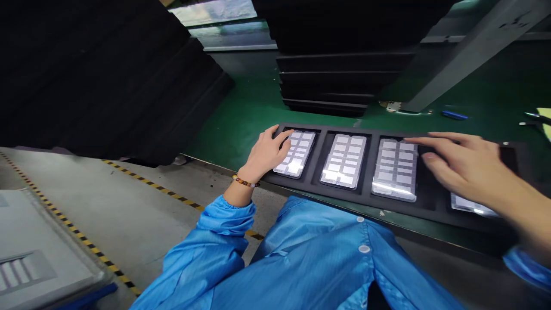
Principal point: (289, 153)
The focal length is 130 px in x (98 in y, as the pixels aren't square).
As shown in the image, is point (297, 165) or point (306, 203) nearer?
point (297, 165)

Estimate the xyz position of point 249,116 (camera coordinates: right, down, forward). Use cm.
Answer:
(-13.5, -16.7, 45.7)

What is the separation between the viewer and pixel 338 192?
0.907 ft

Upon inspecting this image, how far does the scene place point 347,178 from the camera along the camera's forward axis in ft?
0.96

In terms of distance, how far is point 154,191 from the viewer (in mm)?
1469

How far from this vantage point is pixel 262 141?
33.7 cm

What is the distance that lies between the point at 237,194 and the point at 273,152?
14.2cm

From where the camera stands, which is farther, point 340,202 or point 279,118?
point 279,118

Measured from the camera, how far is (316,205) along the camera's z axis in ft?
1.35

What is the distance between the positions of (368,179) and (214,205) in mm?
335

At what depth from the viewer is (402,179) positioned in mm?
271

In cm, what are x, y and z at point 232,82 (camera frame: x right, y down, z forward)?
(-22.0, -36.7, 51.7)

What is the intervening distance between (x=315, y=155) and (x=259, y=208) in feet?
3.25

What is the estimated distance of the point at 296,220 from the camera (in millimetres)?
402

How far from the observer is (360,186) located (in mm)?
277

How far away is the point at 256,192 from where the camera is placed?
111.1 cm

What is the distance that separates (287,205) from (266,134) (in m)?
0.34

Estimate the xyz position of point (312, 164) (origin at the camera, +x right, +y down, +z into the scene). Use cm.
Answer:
(5.4, 3.2, 31.3)

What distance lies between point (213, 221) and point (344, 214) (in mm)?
326

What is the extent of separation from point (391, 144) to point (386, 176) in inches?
3.74
